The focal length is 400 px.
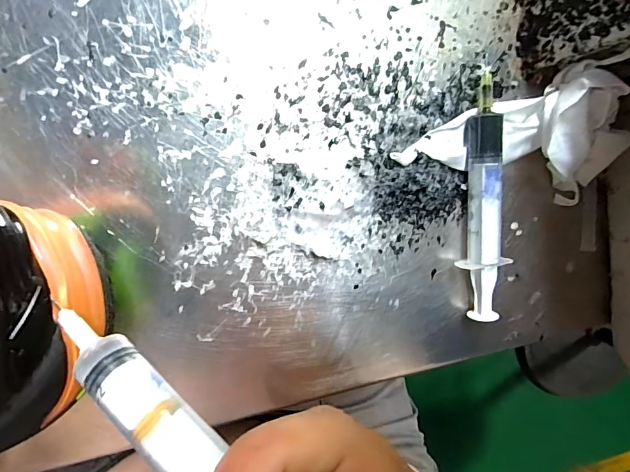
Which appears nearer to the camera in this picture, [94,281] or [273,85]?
[94,281]

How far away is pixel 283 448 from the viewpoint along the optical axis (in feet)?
0.320

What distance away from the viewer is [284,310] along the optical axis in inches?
8.43

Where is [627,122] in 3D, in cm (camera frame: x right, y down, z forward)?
(16.0, -5.8, 19.9)

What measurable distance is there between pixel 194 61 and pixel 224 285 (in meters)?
0.108

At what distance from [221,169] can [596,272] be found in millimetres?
223

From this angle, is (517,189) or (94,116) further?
(517,189)

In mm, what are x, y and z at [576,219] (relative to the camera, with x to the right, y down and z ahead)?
(150, -9, 224)

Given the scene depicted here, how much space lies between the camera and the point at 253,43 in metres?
0.192

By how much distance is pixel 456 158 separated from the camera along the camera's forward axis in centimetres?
20.4

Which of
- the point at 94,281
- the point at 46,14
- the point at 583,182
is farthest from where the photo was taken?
the point at 583,182

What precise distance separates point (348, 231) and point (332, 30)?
98 millimetres

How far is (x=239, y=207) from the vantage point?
0.665ft

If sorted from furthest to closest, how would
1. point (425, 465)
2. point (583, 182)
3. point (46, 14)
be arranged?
point (425, 465)
point (583, 182)
point (46, 14)

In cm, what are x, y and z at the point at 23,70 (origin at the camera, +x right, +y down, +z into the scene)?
(-12.7, -7.2, 18.3)

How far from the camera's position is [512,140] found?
0.673ft

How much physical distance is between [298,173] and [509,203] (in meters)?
0.120

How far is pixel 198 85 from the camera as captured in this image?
192 mm

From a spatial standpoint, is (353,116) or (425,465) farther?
(425,465)

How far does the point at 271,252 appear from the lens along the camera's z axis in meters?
0.208

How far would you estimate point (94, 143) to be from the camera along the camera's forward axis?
0.191 m

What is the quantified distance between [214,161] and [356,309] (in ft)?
0.349

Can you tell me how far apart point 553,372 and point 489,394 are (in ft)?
0.579
